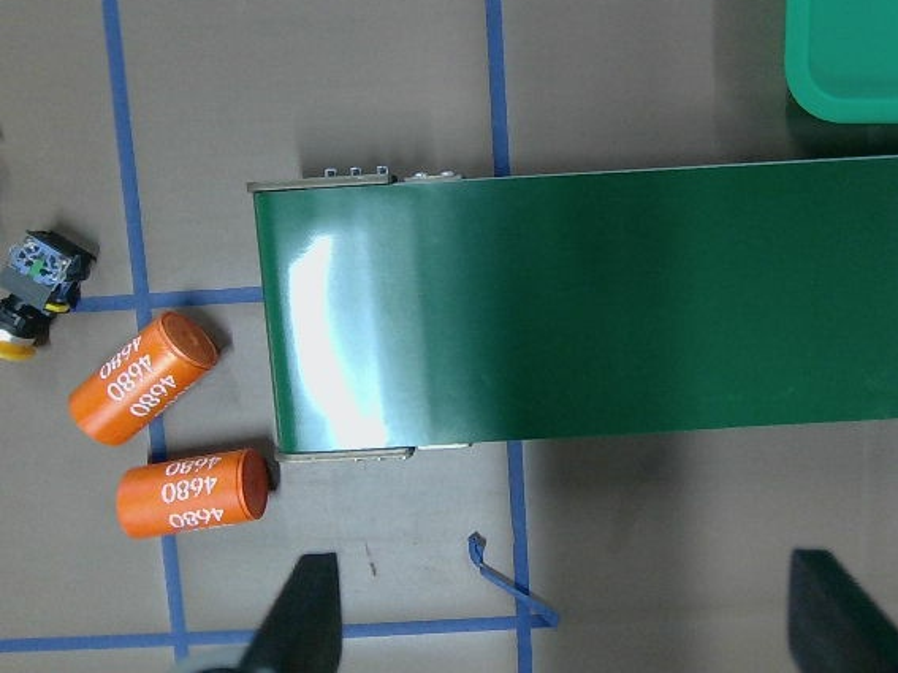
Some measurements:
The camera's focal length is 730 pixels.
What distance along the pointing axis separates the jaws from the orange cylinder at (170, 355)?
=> Approximately 11.0 in.
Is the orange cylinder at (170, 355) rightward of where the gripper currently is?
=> No.
